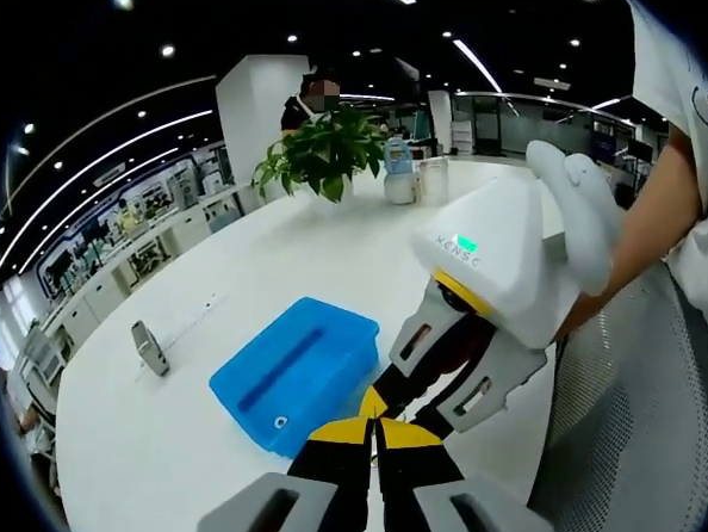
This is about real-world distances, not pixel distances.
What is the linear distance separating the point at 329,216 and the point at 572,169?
73.8 centimetres

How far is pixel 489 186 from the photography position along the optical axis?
3.23 inches

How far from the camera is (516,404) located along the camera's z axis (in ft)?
0.59

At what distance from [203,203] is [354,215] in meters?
2.31

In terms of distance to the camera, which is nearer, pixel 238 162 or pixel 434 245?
pixel 434 245

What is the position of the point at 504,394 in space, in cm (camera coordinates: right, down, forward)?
(7.6, 6.4, 9.8)

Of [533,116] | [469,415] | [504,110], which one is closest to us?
[469,415]

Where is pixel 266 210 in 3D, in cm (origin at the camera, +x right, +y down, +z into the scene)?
(-38.7, -24.9, 104.2)

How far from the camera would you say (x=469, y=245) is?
0.247 feet

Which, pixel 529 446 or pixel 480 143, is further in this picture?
pixel 480 143

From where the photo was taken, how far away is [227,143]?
2693 millimetres

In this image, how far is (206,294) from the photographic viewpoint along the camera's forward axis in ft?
1.67

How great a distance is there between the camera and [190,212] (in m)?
2.13

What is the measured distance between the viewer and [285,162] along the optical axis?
25.63 inches

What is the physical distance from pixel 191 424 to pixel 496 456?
35.1 cm

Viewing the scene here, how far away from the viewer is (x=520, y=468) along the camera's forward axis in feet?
0.41

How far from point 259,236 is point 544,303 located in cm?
78.5

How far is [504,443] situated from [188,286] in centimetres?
72.2

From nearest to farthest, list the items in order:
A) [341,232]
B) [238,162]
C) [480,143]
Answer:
1. [341,232]
2. [238,162]
3. [480,143]

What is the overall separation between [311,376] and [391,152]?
64.3 centimetres

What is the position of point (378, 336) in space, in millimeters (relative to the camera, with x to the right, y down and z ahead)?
(31, 90, 308)

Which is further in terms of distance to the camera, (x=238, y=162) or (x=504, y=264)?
(x=238, y=162)

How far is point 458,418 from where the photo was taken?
4.34 inches
